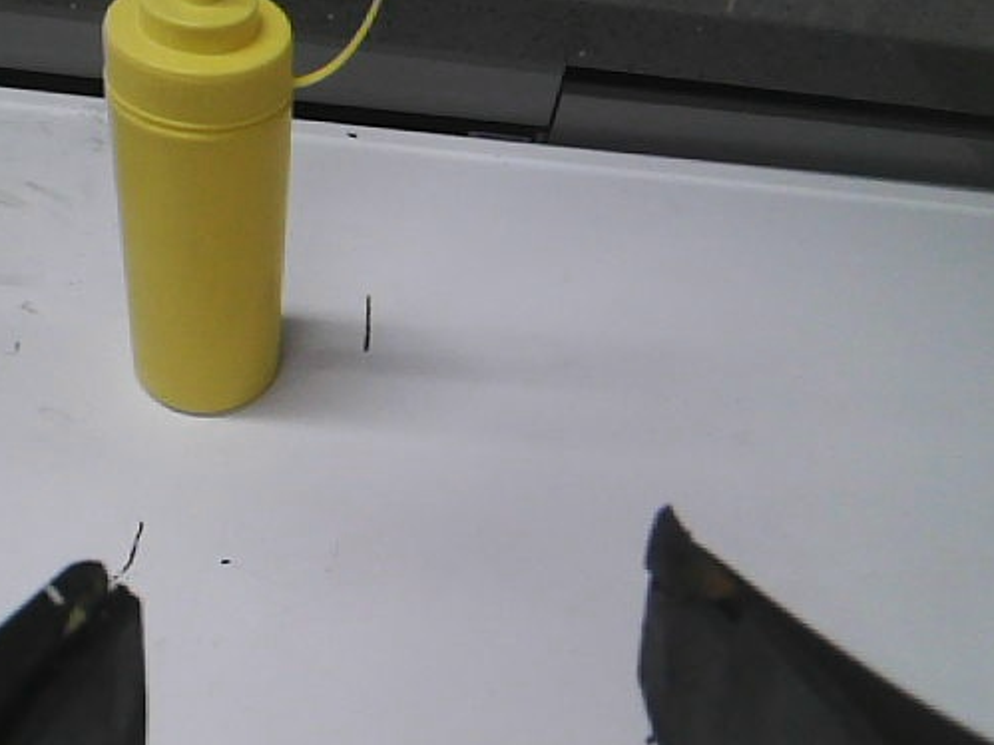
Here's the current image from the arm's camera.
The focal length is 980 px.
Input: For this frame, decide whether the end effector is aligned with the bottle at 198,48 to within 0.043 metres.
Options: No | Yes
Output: No
